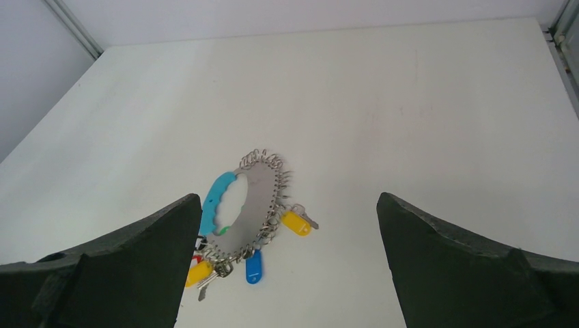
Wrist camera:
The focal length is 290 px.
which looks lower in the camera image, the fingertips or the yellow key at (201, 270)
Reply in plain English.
In the camera image, the yellow key at (201, 270) appears lower than the fingertips.

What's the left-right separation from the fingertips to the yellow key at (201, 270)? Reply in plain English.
Centering the tool tip on the yellow key at (201, 270) calls for a sideways translation of 12.3 centimetres left.

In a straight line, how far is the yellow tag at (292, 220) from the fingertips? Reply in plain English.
Straight-line range from the fingertips to the yellow tag at (292, 220): 27.7 centimetres.

